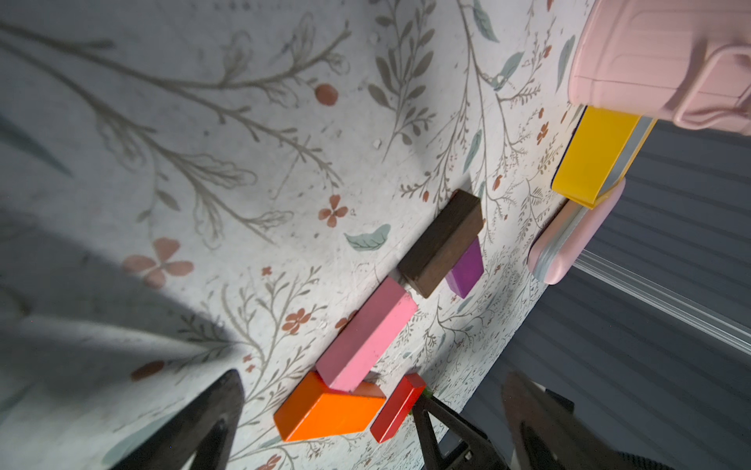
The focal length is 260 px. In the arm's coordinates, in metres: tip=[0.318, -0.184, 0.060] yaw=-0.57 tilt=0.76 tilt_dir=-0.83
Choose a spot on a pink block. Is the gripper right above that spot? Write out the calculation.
Pink block: pixel (369, 335)
Spot straight below the gripper: (312, 309)
Error right in the image: about 0.021 m
Error up in the image: about -0.023 m
Image right, in the arm's axes = (cos(yaw), sin(yaw)) = (cos(-0.57), sin(-0.57)) = (0.842, -0.540)
Image up, in the arm's axes = (-sin(yaw), cos(yaw)) = (0.540, 0.842)
Move = error right * image right + error up * image up = 0.021 * (0.842, -0.540) + (-0.023) * (0.540, 0.842) = (0.005, -0.031) m
New position = tip + move = (0.318, -0.184) + (0.005, -0.031) = (0.323, -0.215) m
Distance to move = sqrt(0.005^2 + (-0.031)^2) = 0.031 m
Lined up (within 0.02 m)? 0.031 >= 0.02, so no
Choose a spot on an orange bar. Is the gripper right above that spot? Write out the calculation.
Orange bar: pixel (319, 412)
Spot straight below the gripper: (312, 309)
Error right in the image: about -0.014 m (as if seen from straight overhead; perspective puts the point's pixel right of the landing spot)
Error up in the image: about -0.053 m
Image right, in the arm's axes = (cos(yaw), sin(yaw)) = (cos(-0.57), sin(-0.57)) = (0.842, -0.540)
Image up, in the arm's axes = (-sin(yaw), cos(yaw)) = (0.540, 0.842)
Move = error right * image right + error up * image up = -0.014 * (0.842, -0.540) + (-0.053) * (0.540, 0.842) = (-0.040, -0.037) m
New position = tip + move = (0.318, -0.184) + (-0.040, -0.037) = (0.278, -0.221) m
Distance to move = sqrt((-0.040)^2 + (-0.037)^2) = 0.054 m
Lined up (within 0.02 m)? 0.054 >= 0.02, so no
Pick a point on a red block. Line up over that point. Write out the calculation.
Red block: pixel (410, 387)
Spot straight below the gripper: (312, 309)
Error right in the image: about 0.070 m
Error up in the image: about -0.154 m
Image right, in the arm's axes = (cos(yaw), sin(yaw)) = (cos(-0.57), sin(-0.57)) = (0.842, -0.540)
Image up, in the arm's axes = (-sin(yaw), cos(yaw)) = (0.540, 0.842)
Move = error right * image right + error up * image up = 0.070 * (0.842, -0.540) + (-0.154) * (0.540, 0.842) = (-0.024, -0.167) m
New position = tip + move = (0.318, -0.184) + (-0.024, -0.167) = (0.294, -0.351) m
Distance to move = sqrt((-0.024)^2 + (-0.167)^2) = 0.169 m
Already lined up (within 0.02 m)? 0.169 >= 0.02, so no
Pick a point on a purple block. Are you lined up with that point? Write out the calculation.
Purple block: pixel (465, 273)
Spot straight below the gripper: (312, 309)
Error right in the image: about 0.110 m
Error up in the image: about -0.038 m (as if seen from straight overhead; perspective puts the point's pixel above the landing spot)
Image right, in the arm's axes = (cos(yaw), sin(yaw)) = (cos(-0.57), sin(-0.57)) = (0.842, -0.540)
Image up, in the arm's axes = (-sin(yaw), cos(yaw)) = (0.540, 0.842)
Move = error right * image right + error up * image up = 0.110 * (0.842, -0.540) + (-0.038) * (0.540, 0.842) = (0.072, -0.091) m
New position = tip + move = (0.318, -0.184) + (0.072, -0.091) = (0.390, -0.275) m
Distance to move = sqrt(0.072^2 + (-0.091)^2) = 0.116 m
Lined up (within 0.02 m)? 0.116 >= 0.02, so no
